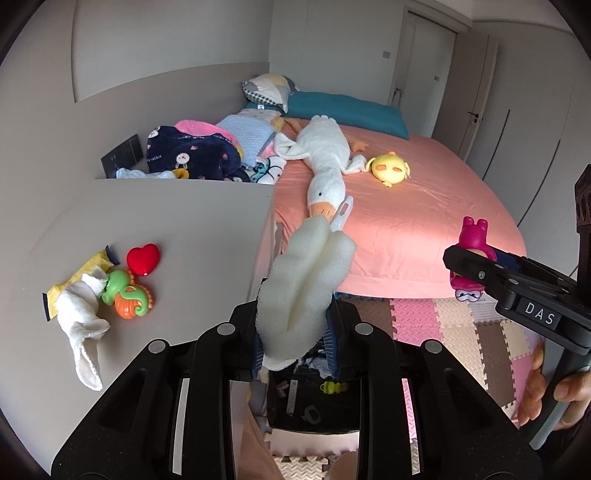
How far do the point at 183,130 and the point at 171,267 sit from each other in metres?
0.53

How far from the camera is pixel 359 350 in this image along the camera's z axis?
7.1cm

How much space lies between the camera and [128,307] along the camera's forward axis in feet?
0.61

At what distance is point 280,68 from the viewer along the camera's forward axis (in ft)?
7.26

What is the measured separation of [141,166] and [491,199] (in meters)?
1.90

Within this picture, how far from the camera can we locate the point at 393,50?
1.94 metres

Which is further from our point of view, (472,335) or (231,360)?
(472,335)

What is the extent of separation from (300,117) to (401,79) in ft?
9.43

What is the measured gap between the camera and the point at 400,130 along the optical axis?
1673 millimetres

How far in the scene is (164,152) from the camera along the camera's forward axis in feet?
1.80

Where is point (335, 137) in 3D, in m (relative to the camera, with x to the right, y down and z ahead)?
(0.184, -0.470, 1.014)

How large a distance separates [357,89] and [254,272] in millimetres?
2930

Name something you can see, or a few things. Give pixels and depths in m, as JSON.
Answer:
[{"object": "black bin", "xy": [313, 403], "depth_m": 0.686}, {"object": "counter", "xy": [178, 221], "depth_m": 0.316}]

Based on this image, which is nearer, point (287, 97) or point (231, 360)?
point (231, 360)

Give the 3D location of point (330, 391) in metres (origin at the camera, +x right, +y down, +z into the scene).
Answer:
(0.129, 0.600, 0.725)

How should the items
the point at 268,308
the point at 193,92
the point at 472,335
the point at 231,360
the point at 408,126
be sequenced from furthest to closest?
the point at 408,126, the point at 472,335, the point at 193,92, the point at 268,308, the point at 231,360

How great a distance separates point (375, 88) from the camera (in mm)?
2334

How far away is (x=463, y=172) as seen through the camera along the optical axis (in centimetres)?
136.3
